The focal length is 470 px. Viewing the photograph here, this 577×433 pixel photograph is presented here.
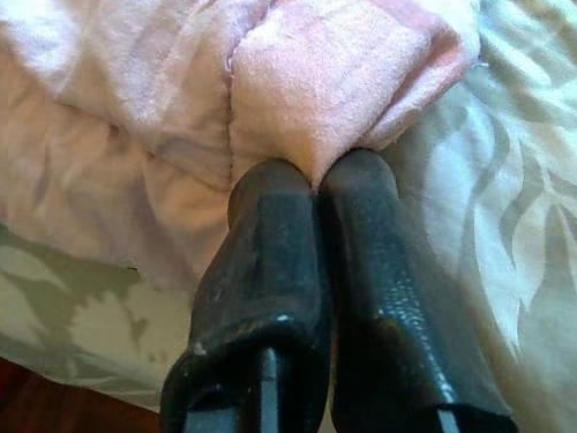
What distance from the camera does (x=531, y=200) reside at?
0.458 ft

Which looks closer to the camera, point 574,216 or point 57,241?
point 574,216

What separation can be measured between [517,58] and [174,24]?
115 millimetres

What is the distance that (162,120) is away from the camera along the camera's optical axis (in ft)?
0.36

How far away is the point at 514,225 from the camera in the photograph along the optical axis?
0.450 feet

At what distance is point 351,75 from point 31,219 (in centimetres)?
13.2

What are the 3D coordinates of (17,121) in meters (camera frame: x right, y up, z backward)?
(-0.092, 0.032, -0.157)

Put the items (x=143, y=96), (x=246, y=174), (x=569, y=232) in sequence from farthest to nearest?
(x=569, y=232) → (x=143, y=96) → (x=246, y=174)

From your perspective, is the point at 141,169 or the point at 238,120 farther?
the point at 141,169

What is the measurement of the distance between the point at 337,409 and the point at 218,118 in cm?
6.4

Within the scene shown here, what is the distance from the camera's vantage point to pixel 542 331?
5.11 inches

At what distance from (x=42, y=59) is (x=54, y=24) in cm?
1.1

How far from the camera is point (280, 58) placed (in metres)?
0.09

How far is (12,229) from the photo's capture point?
167 mm

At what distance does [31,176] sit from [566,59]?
187 mm

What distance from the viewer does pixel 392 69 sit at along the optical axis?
99mm

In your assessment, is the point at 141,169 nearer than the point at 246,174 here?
No

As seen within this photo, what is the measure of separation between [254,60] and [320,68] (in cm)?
1.3

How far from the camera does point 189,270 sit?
0.437ft

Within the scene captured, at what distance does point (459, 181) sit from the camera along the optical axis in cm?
13.7

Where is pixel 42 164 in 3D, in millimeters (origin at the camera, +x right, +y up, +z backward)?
(-81, 17, -153)

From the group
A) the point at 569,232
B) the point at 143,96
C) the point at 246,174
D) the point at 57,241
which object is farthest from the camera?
the point at 57,241

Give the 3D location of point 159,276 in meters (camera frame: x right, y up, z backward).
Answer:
(-0.042, -0.019, -0.150)
